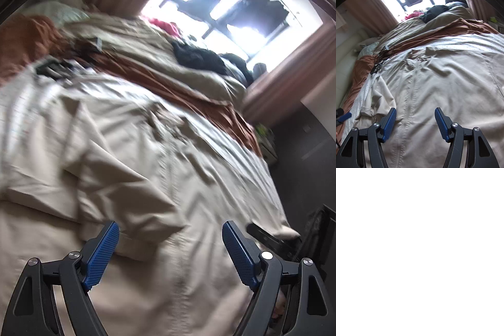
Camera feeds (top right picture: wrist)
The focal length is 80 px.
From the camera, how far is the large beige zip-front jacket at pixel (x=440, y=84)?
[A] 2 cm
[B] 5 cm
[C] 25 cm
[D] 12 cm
C
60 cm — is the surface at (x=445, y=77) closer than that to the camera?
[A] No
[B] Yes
B
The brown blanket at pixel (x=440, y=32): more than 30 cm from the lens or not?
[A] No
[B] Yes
B
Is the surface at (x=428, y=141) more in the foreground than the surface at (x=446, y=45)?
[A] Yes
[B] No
A
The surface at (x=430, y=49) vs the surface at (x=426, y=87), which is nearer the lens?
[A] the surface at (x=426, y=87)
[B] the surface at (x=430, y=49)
A
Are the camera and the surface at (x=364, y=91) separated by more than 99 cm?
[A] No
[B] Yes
A
